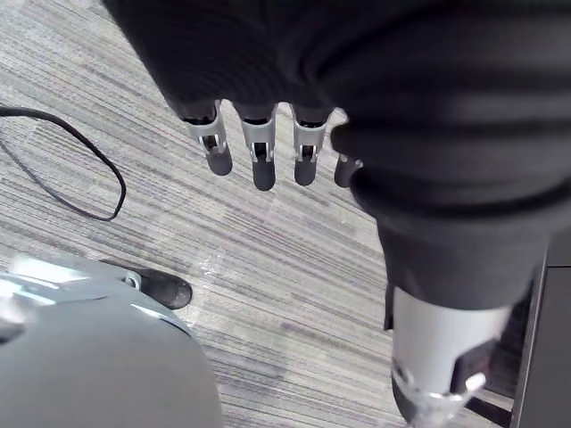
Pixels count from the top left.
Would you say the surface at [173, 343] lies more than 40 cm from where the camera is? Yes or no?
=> No
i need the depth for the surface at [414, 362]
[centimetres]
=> 7.7 cm
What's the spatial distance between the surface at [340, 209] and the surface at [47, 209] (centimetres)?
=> 58.2 cm
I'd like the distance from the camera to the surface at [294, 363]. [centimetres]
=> 61.3 cm
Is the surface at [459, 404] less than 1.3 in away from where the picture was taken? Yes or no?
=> No
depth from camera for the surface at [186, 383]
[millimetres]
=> 170 mm
